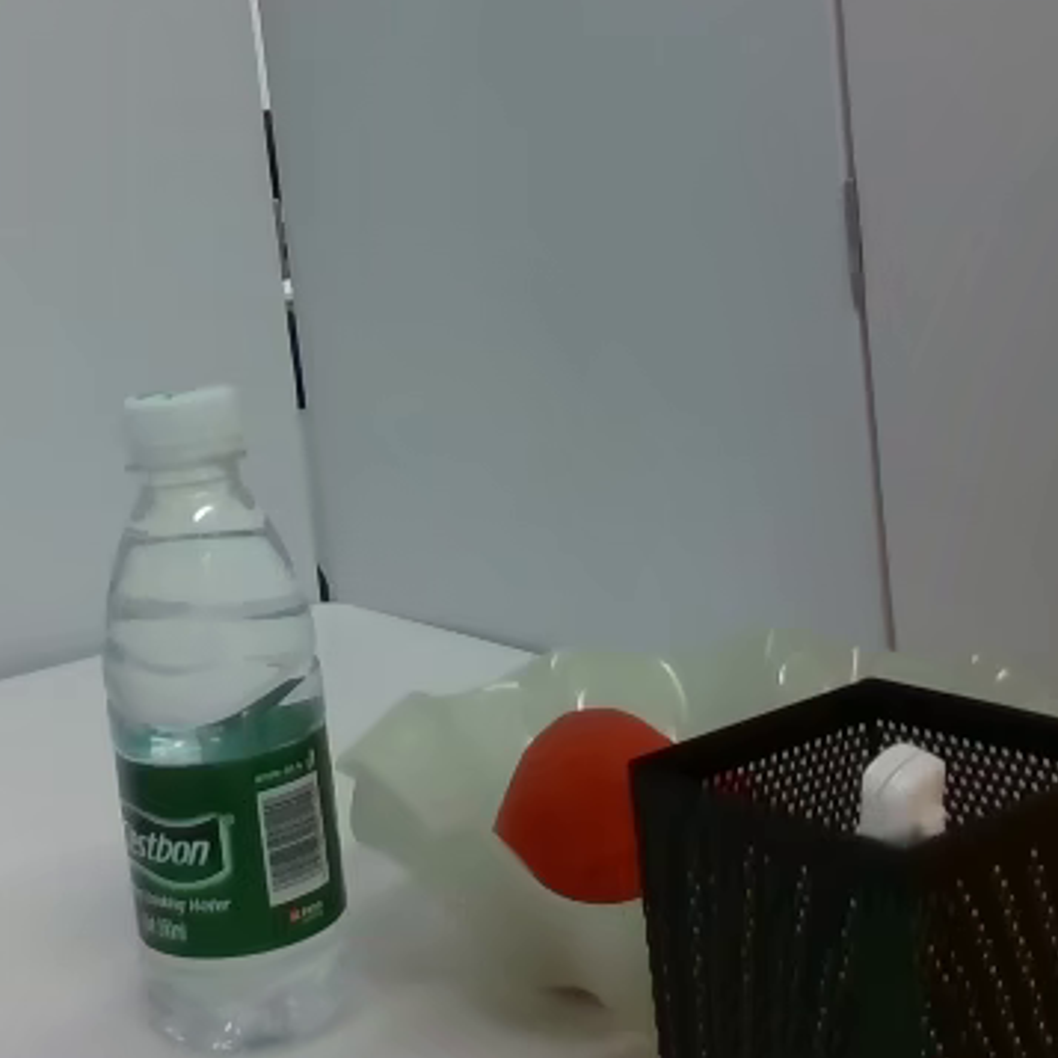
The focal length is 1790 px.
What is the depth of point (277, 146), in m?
1.002
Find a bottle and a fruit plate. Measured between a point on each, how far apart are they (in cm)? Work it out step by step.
Bottle: at (214, 686), depth ≈ 48.0 cm
Fruit plate: at (434, 769), depth ≈ 57.6 cm
Difference across the image ≈ 7.6 cm
Depth difference = 57.6 - 48.0 = 9.6 cm
Straight-line distance = √(difference across the image² + depth difference²) = √(7.6² + 9.6²) = 12.2 cm
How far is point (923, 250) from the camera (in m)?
0.635
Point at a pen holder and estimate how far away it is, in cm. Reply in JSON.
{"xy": [1006, 946], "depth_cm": 31.4}
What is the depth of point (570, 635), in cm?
84.3
